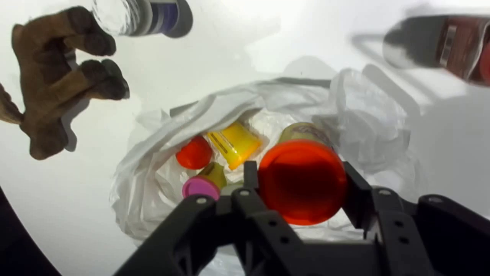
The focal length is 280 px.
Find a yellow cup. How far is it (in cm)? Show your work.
Position in the image: (234, 140)
Endpoints: (220, 152), (249, 132)
Size in pixels = √((249 - 220)² + (152 - 132)²) = 35 px
Real size ≈ 4.1 cm
Distance from the camera = focal length × real size / size in pixels = 280 × 4.1 / 35 = 32.8 cm
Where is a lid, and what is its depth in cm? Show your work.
Position in the image: (301, 173)
Endpoints: (299, 139), (306, 224)
Size in pixels = √((306 - 299)² + (224 - 139)²) = 85 px
Real size ≈ 4.7 cm
Distance from the camera = focal length × real size / size in pixels = 280 × 4.7 / 85 = 15.5 cm
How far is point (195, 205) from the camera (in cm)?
11.3
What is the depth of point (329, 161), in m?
0.149
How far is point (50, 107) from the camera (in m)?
0.362
